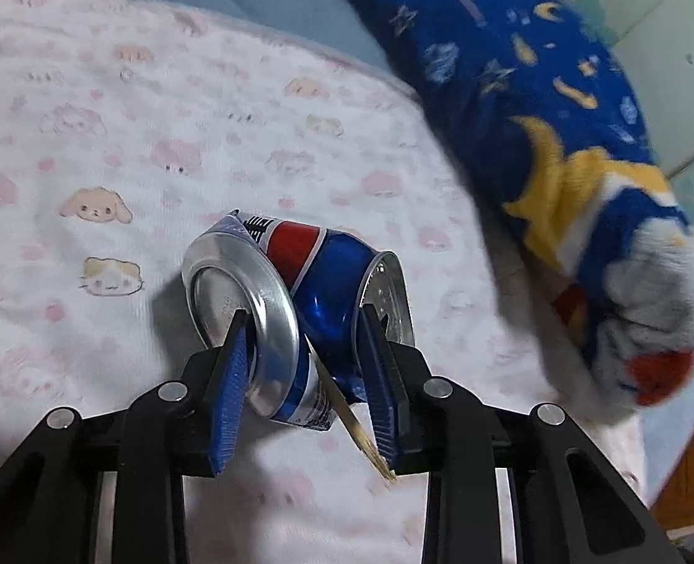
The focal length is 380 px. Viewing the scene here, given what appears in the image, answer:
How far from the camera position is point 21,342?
120 mm

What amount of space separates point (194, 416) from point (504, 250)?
0.996 ft

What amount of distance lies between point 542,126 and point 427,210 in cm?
12.8

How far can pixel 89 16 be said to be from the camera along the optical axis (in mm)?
186

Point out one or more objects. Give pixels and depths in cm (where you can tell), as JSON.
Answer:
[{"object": "rolled blue star-and-moon blanket", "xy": [520, 80], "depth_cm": 30.0}, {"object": "thin wooden stick", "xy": [356, 427]}]

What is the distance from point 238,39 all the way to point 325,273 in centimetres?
25.5

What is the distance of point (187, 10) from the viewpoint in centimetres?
24.5

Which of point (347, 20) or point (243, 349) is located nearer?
point (243, 349)

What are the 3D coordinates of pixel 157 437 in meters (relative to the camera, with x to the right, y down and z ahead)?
(-0.036, 0.032, 0.064)

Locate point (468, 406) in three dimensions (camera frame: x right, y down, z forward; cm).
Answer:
(2.7, 2.8, 7.8)

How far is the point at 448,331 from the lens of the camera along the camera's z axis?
0.258 metres

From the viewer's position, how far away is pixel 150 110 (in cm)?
19.9

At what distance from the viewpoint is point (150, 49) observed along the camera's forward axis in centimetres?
21.2

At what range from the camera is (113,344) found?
145mm

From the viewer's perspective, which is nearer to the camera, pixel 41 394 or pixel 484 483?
pixel 484 483

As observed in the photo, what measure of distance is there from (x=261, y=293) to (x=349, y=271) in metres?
0.036

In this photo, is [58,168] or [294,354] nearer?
[294,354]

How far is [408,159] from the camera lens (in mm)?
313
